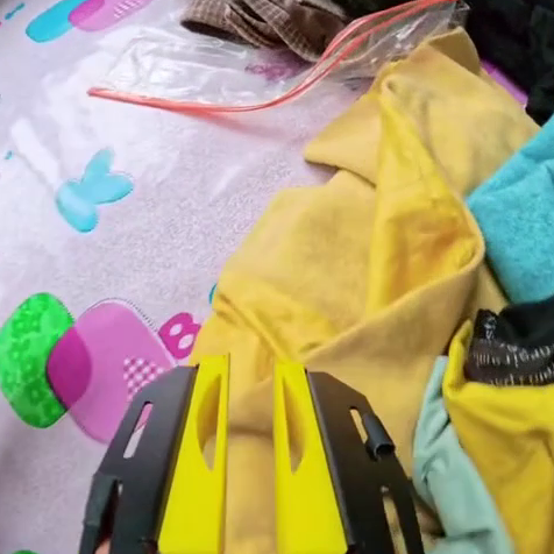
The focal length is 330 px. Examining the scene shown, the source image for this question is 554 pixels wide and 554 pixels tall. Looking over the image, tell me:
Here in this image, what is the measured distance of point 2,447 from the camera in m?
0.27

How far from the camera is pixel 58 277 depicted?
313mm

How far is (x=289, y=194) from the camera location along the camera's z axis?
1.050ft

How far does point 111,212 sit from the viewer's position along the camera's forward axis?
1.087 ft

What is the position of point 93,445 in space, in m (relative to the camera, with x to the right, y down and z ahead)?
(-0.195, 0.168, 0.276)

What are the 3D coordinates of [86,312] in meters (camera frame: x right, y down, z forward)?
(-0.199, 0.029, 0.306)

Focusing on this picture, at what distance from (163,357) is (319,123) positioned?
309 millimetres

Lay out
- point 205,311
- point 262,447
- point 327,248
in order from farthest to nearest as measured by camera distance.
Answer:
point 205,311, point 327,248, point 262,447

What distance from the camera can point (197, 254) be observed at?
32.6 cm

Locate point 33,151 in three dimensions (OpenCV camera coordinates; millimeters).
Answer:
(-307, -182, 346)

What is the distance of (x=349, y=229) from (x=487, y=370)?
15.0 centimetres

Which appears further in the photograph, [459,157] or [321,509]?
[459,157]

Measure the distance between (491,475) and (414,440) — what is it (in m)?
0.06

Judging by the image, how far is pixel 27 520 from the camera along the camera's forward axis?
0.806 feet

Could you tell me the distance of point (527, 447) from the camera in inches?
6.09

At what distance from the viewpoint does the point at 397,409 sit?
0.674 feet

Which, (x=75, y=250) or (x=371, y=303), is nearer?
(x=371, y=303)

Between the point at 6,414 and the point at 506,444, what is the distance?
1.596 ft

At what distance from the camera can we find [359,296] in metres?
0.25

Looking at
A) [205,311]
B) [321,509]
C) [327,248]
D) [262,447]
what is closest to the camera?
[321,509]

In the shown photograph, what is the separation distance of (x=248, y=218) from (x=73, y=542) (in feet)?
1.39

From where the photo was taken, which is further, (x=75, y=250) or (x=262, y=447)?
(x=75, y=250)

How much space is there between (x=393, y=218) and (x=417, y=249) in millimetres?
29
